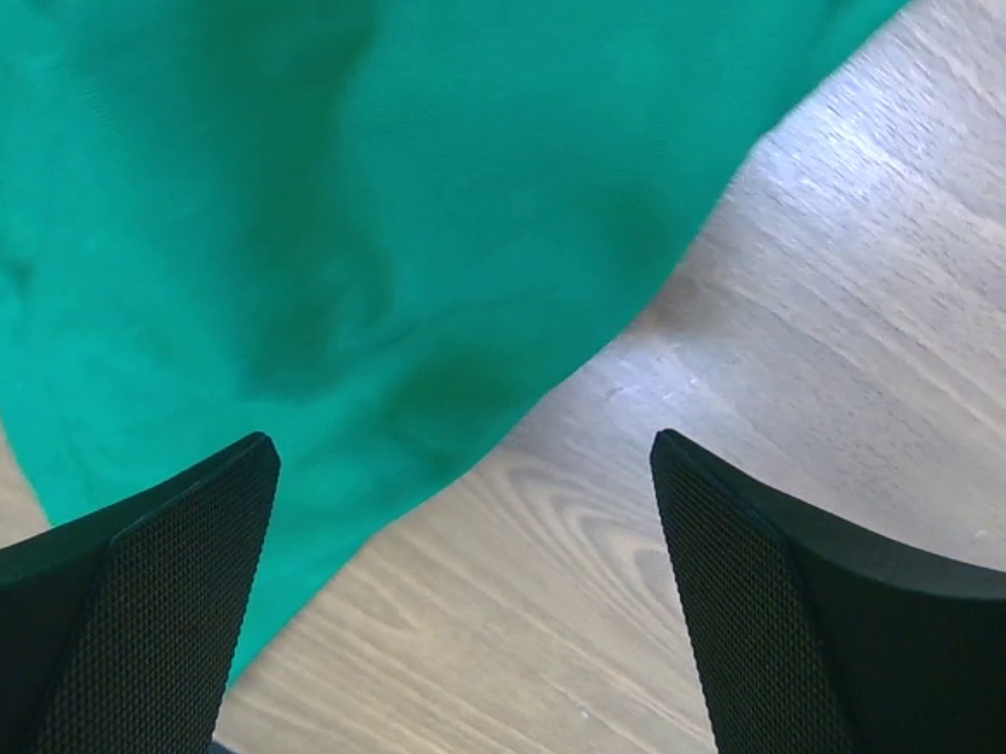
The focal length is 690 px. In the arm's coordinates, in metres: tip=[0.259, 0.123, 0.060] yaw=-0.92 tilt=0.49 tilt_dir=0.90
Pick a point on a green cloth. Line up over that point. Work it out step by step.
Green cloth: at (321, 194)
Going straight down, the gripper lands at: (479, 391)
Gap right in the picture ≈ -0.027 m
Gap up in the picture ≈ 0.054 m
Picture right, in the arm's axes = (cos(yaw), sin(yaw)) = (cos(-0.92), sin(-0.92)) = (0.606, -0.796)
Picture up, in the arm's axes = (-sin(yaw), cos(yaw)) = (0.796, 0.606)
Move = gap right × picture right + gap up × picture up = -0.027 × (0.606, -0.796) + 0.054 × (0.796, 0.606) = (0.027, 0.054) m
Goal = tip + move = (0.259, 0.123) + (0.027, 0.054) = (0.286, 0.177) m
Length of the move = √(0.027² + 0.054²) = 0.060 m
Lined up before moving (within 0.02 m)? 0.060 ≥ 0.02, so no
